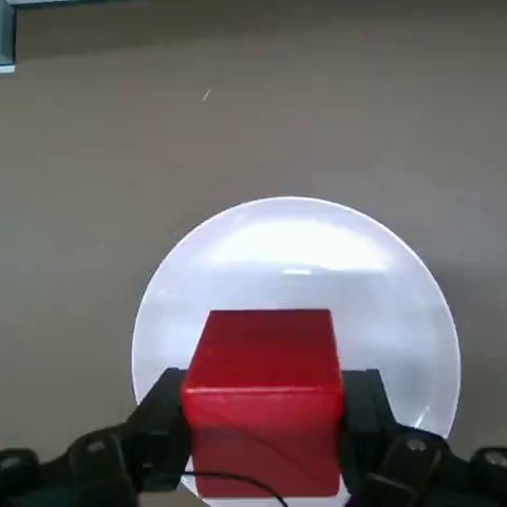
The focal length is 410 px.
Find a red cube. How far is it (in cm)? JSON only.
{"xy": [263, 401], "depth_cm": 11.5}
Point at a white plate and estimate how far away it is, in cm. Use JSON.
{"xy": [295, 248], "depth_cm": 23.7}
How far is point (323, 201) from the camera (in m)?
0.226
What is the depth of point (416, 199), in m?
0.234
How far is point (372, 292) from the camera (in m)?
0.230
